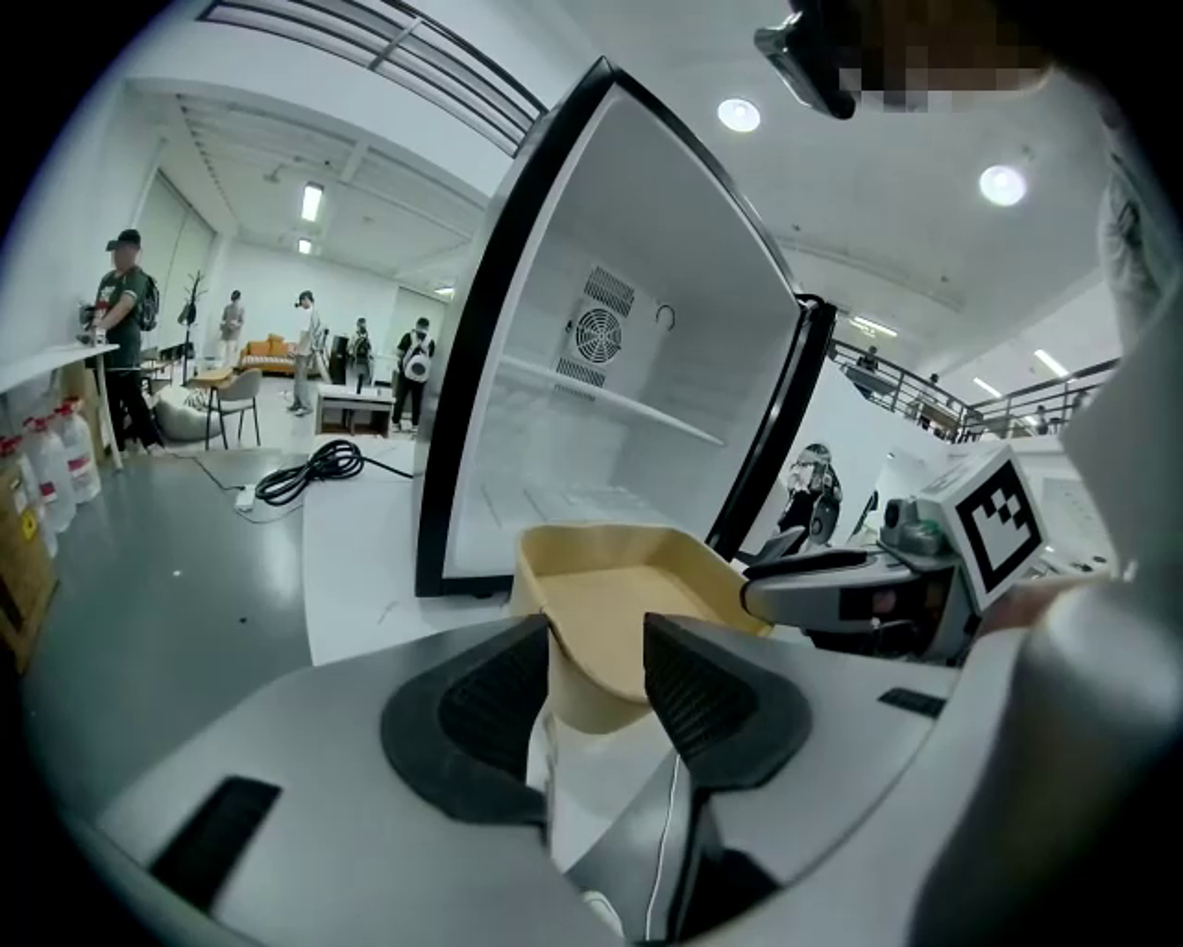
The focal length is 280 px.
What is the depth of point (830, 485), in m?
2.177
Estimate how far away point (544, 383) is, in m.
0.399
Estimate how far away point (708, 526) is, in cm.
42.9
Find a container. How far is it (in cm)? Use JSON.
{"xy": [594, 578], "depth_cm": 16.0}
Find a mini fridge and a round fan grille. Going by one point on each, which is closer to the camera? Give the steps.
Mini fridge: pixel (631, 350), depth: about 45.1 cm
Round fan grille: pixel (597, 330), depth: about 39.2 cm
Depths: 39.2 < 45.1
Closer to the camera: round fan grille
